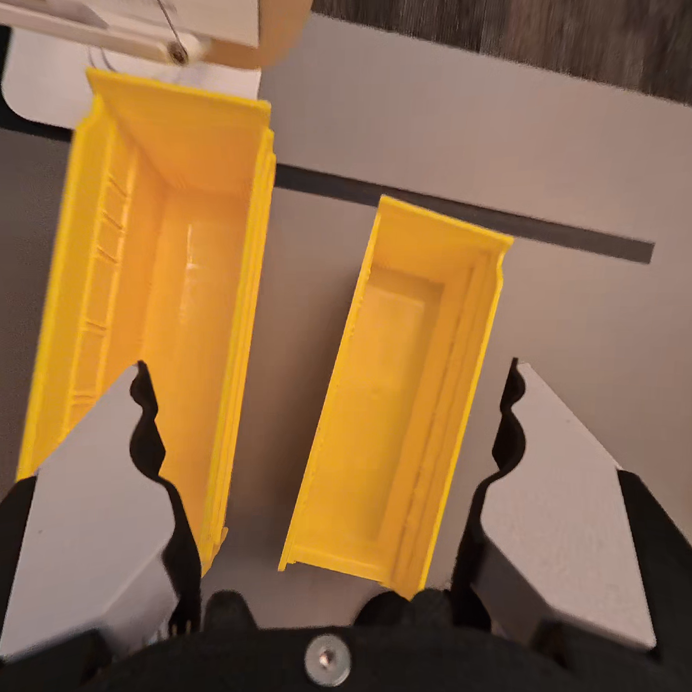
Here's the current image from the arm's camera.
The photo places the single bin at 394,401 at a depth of three hundred ninety millimetres.
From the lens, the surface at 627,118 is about four hundred sixty millimetres away.
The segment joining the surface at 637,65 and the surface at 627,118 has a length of one thousand one hundred eighty-seven millimetres.
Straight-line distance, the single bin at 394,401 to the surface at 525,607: three hundred thirty-two millimetres.
